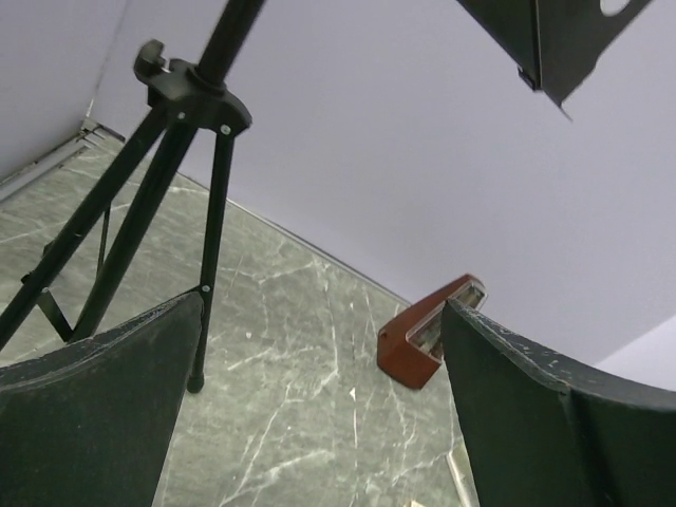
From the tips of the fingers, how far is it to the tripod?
0.172 m in a straight line.

